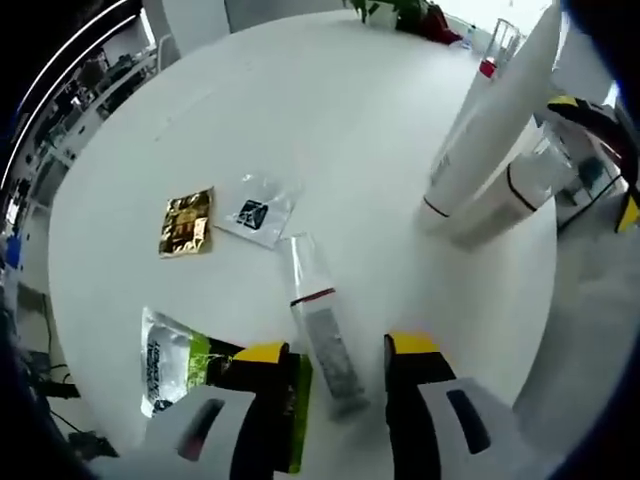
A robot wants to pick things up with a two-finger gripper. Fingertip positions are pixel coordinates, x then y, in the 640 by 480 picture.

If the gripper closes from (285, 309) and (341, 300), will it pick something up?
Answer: Yes

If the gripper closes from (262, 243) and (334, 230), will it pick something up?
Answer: No

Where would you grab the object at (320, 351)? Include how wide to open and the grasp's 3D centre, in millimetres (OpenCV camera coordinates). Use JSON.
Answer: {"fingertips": [[280, 318], [349, 302]], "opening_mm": 48, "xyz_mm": [-6, 47, 135]}

